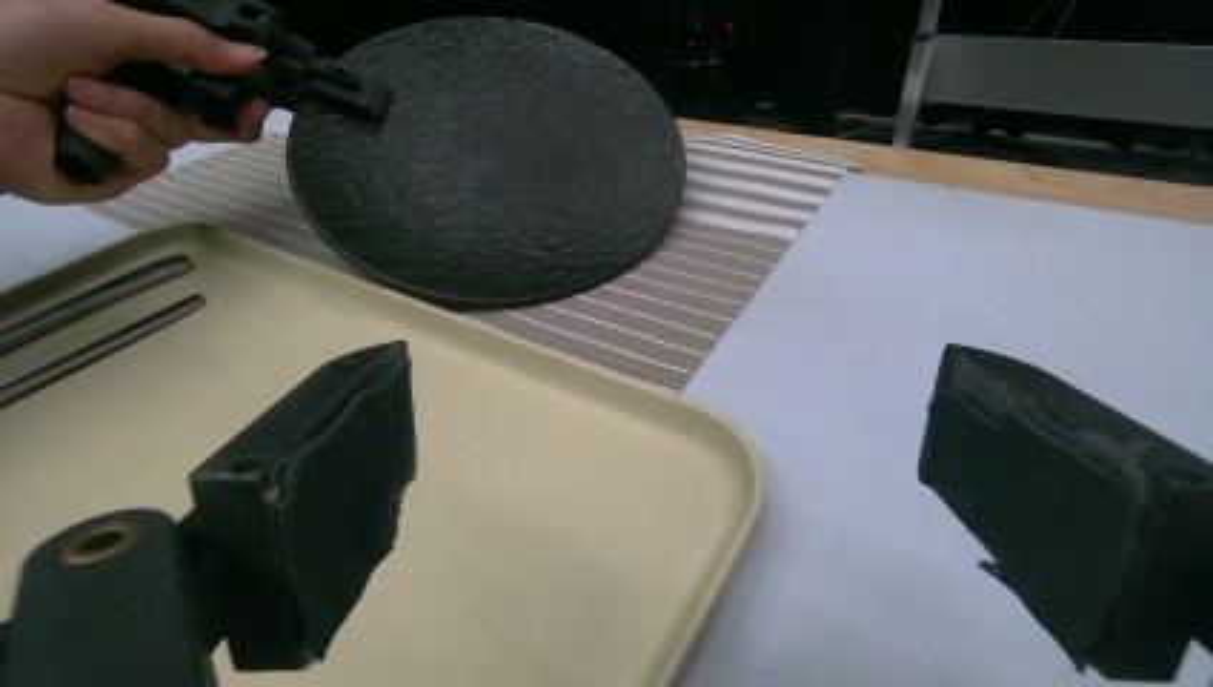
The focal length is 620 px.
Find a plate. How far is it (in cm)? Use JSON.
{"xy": [487, 153], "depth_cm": 34.4}
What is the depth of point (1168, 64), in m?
1.21
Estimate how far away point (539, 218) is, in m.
0.33
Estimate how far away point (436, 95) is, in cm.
35.6
